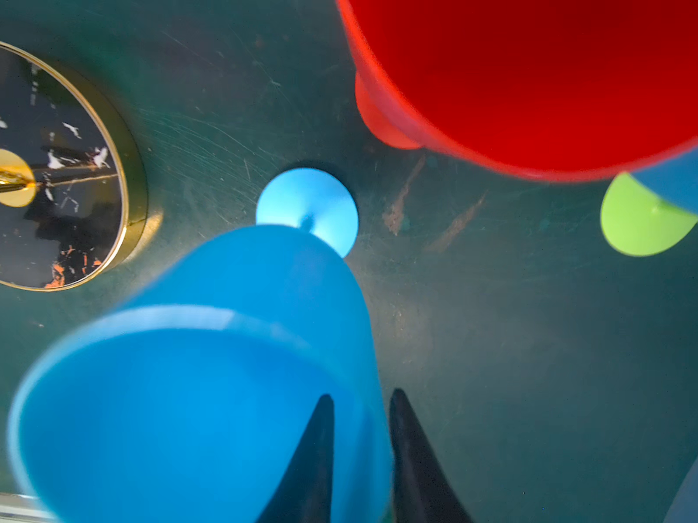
Input: Quick one: depth of pixel (x=74, y=198)? (in cm) Format: JSON
Output: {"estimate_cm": 20.4}
Input: Distance, pixel (x=337, y=398) to pixel (x=164, y=157)? (in cm) Format: JSON
Output: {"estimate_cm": 19.8}
Input: Between pixel (x=458, y=218) and pixel (x=385, y=231), how far is it? (in cm) Format: JSON
Output: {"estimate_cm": 5.5}
Input: What is the depth value of pixel (x=458, y=218)? (in cm) Format: JSON
Output: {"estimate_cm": 21.9}
Input: Pixel (x=535, y=418) and pixel (x=164, y=157): which of them is farther from the lens? Format: JSON
Output: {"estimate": "pixel (x=535, y=418)"}
Input: How far is pixel (x=337, y=398) from where the picture was taken? (in cm) Format: JSON
Output: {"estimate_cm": 12.0}
Input: I'd like the distance from the camera to pixel (x=385, y=231). (in cm) Format: JSON
Output: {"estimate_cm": 22.4}
Input: From where this photo was taken, how far away is pixel (x=40, y=226)? (in cm) Format: JSON
Output: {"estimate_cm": 21.2}
